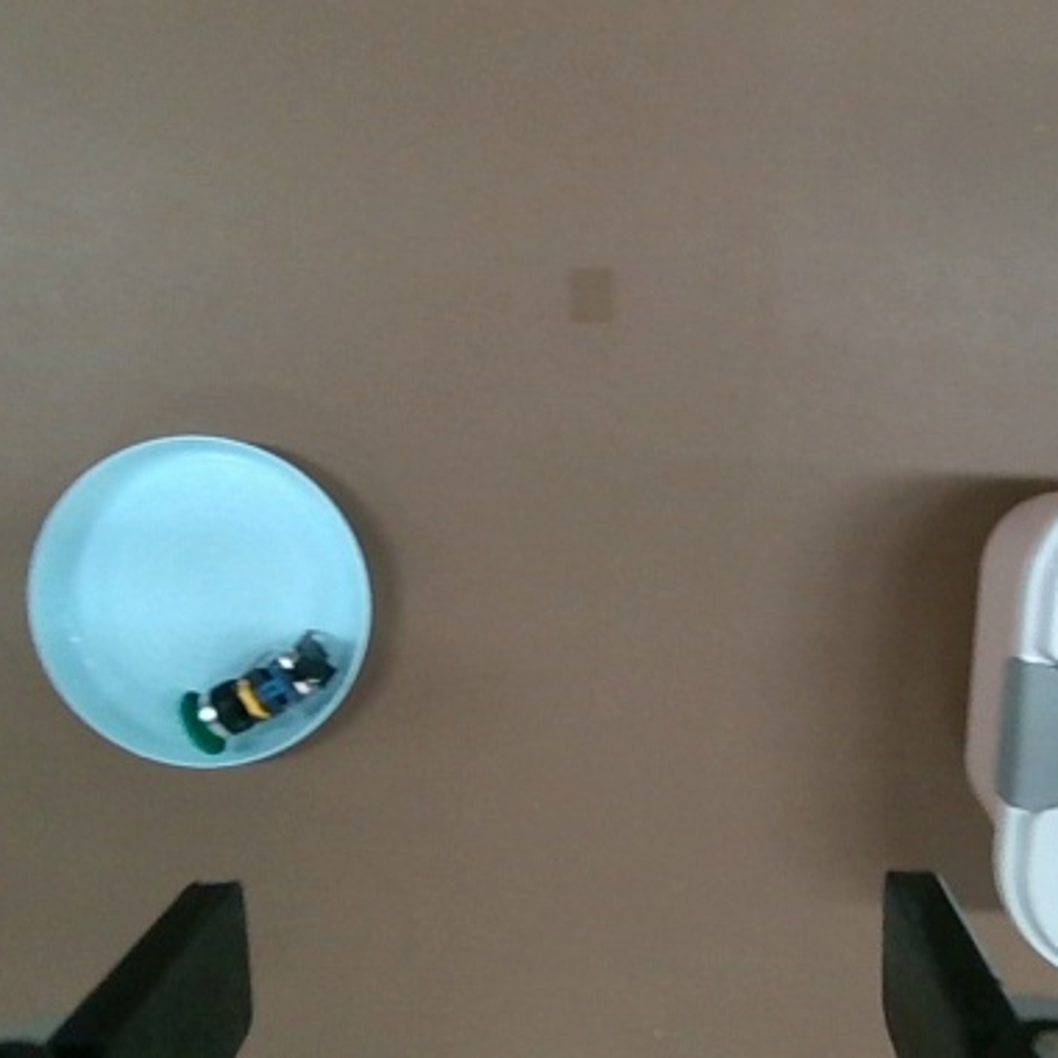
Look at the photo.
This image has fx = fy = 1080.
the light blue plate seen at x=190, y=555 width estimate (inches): 7.4
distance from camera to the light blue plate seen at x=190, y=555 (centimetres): 60.2
